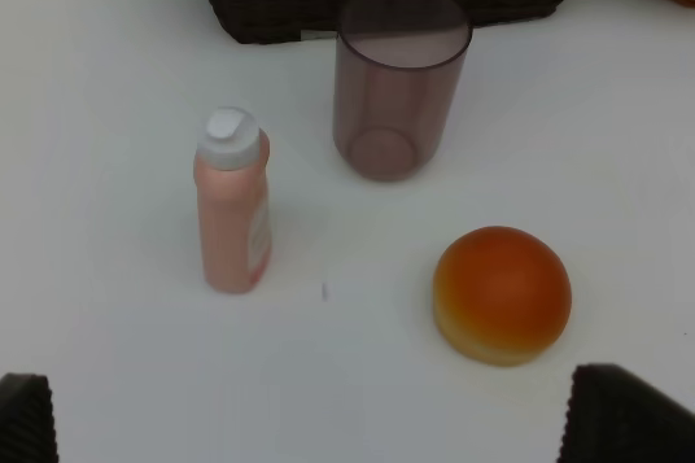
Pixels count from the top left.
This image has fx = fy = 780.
### Suppose a hand presses on the camera-view right side of the cup and shoves it sideways; will the cup go toward the gripper or away from the gripper?
toward the gripper

### If I widen the canvas only on the side where the cup lies relative to the gripper, do I extend the right or left edge?
right

### Which side of the image, right or left, is farther from the pink bottle seen at 232,152?
right

